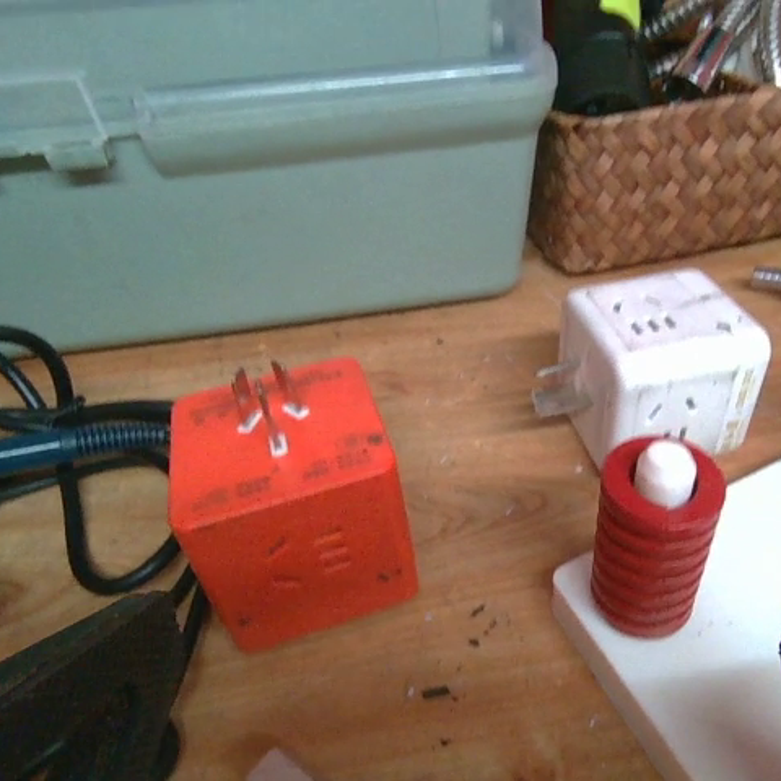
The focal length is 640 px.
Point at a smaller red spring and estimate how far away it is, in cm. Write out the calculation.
Pixel: (650, 545)
Endpoints: (597, 529), (710, 547)
Size in the image = √((710 - 597)² + (547 - 529)²) = 114 px
Physical size ≈ 2.7 cm
Distance = focal length · physical size / size in the image = 640 · 2.7 / 114 = 15.2 cm
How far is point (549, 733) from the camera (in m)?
0.173
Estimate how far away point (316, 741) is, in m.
0.174
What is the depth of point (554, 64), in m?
0.266
